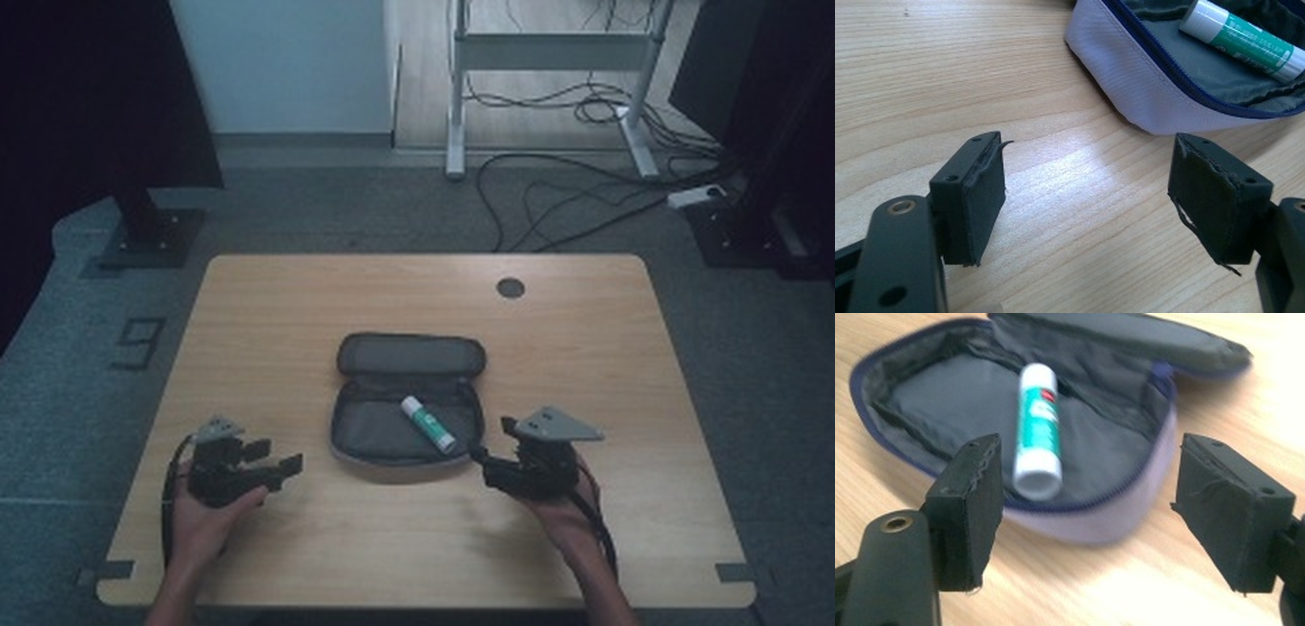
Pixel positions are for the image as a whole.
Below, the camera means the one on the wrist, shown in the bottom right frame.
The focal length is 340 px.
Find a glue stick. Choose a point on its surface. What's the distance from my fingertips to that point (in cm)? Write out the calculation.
Where the fingertips would meet: pixel (1088, 458), depth ≈ 11.2 cm
Glue stick: pixel (1039, 427), depth ≈ 19.2 cm
Ahead = object depth − fingertip depth = 19.2 − 11.2 = 8.0 cm
Right of the fingertips ≈ -2.1 cm
Down from the fingertips ≈ -1.3 cm
Distance = √(ahead² + right² + down²) = √(8.0² + (-2.1)² + (-1.3)²) = 8.4 cm
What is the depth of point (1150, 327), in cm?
24.9
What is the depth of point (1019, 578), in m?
0.169
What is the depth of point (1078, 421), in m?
0.228
